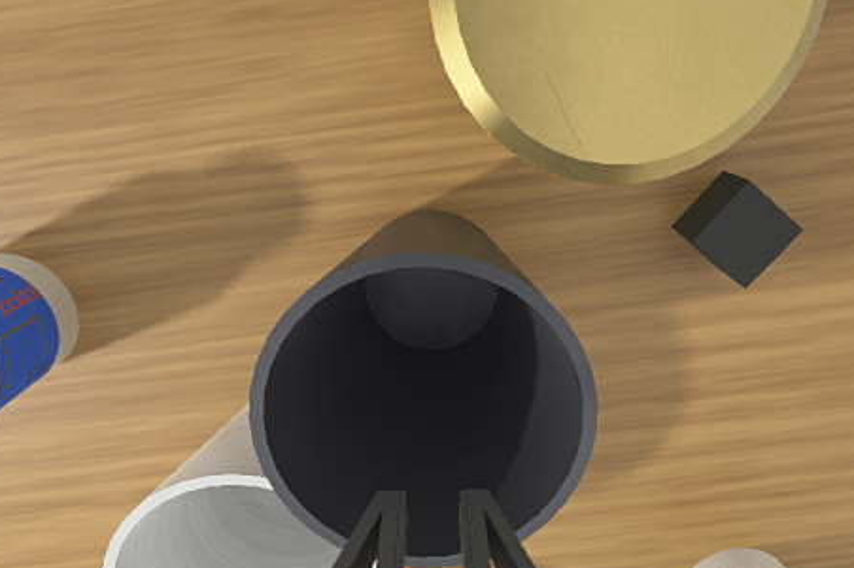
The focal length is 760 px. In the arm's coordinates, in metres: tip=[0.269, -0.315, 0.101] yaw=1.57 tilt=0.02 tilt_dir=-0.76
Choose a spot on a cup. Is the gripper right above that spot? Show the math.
Cup: pixel (424, 389)
Spot straight below the gripper: (438, 298)
Offset right in the image ≈ -0.005 m
Offset up in the image ≈ -0.022 m
Image right, in the arm's axes = (cos(yaw), sin(yaw)) = (cos(1.57), sin(1.57)) = (0.001, 1.000)
Image up, in the arm's axes = (-sin(yaw), cos(yaw)) = (-1.000, 0.001)
Move = offset right × image right + offset up × image up = -0.005 × (0.001, 1.000) + (-0.022) × (-1.000, 0.001) = (0.022, -0.005) m
Target = tip + move = (0.269, -0.315) + (0.022, -0.005) = (0.291, -0.320) m
Length of the move = √(0.022² + (-0.005)²) = 0.023 m
Lined up (within 0.02 m)? 0.023 ≥ 0.02, so no
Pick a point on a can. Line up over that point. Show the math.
Can: pixel (628, 2)
Spot straight below the gripper: (438, 298)
Offset right in the image ≈ 0.031 m
Offset up in the image ≈ 0.083 m
Image right, in the arm's axes = (cos(yaw), sin(yaw)) = (cos(1.57), sin(1.57)) = (0.001, 1.000)
Image up, in the arm's axes = (-sin(yaw), cos(yaw)) = (-1.000, 0.001)
Move = offset right × image right + offset up × image up = 0.031 × (0.001, 1.000) + 0.083 × (-1.000, 0.001) = (-0.083, 0.031) m
Target = tip + move = (0.269, -0.315) + (-0.083, 0.031) = (0.186, -0.284) m
Length of the move = √((-0.083)² + 0.031²) = 0.089 m
Lined up already (within 0.02 m)? 0.089 ≥ 0.02, so no
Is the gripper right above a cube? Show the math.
Cube: pixel (737, 227)
Spot straight below the gripper: (438, 298)
Offset right in the image ≈ 0.091 m
Offset up in the image ≈ 0.028 m
Image right, in the arm's axes = (cos(yaw), sin(yaw)) = (cos(1.57), sin(1.57)) = (0.001, 1.000)
Image up, in the arm's axes = (-sin(yaw), cos(yaw)) = (-1.000, 0.001)
Move = offset right × image right + offset up × image up = 0.091 × (0.001, 1.000) + 0.028 × (-1.000, 0.001) = (-0.028, 0.091) m
Target = tip + move = (0.269, -0.315) + (-0.028, 0.091) = (0.241, -0.224) m
Length of the move = √((-0.028)² + 0.091²) = 0.095 m
Lined up (within 0.02 m)? 0.095 ≥ 0.02, so no
